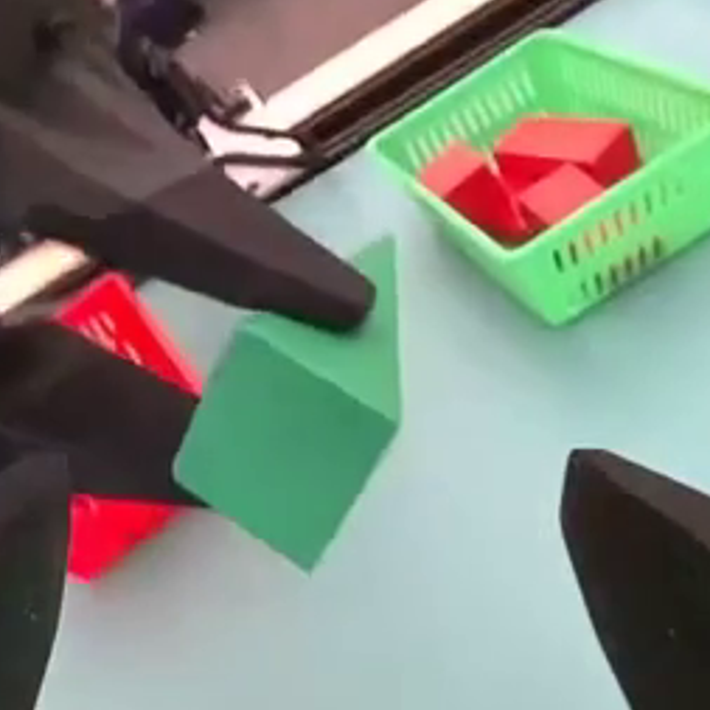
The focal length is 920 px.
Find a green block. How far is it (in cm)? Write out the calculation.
Pixel: (296, 439)
Endpoints: (233, 335), (395, 431)
Size in the image = √((395 - 233)² + (431 - 335)²) = 188 px
Actual size ≈ 2.6 cm
Depth = focal length · actual size / size in the image = 920 · 2.6 / 188 = 12.7 cm
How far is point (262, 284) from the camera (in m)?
0.133
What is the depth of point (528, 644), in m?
0.289
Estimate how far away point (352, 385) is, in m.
0.125
